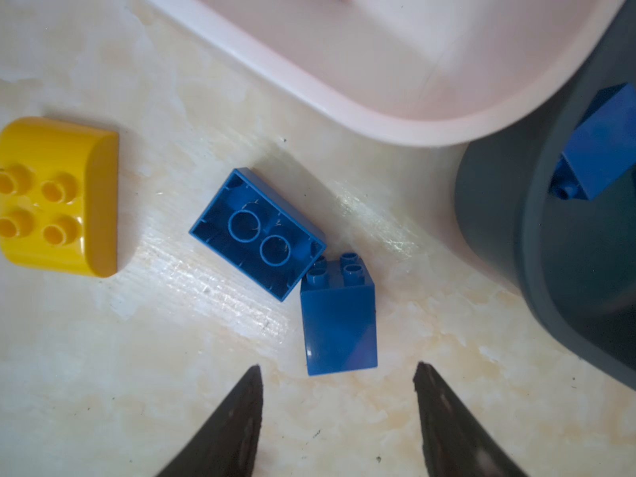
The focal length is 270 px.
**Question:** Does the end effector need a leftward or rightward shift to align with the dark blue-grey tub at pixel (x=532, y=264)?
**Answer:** right

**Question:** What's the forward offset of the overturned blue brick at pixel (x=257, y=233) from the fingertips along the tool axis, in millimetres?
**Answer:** around 39 mm

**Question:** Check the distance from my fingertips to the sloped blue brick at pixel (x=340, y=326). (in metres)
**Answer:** around 0.023 m

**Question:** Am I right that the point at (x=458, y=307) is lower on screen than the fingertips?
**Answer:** no

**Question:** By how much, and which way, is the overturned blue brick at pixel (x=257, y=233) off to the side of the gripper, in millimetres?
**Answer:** 33 mm left

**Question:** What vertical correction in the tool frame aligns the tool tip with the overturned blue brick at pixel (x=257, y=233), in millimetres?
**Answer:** 35 mm up

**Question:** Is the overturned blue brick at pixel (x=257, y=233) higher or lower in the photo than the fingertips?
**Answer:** higher

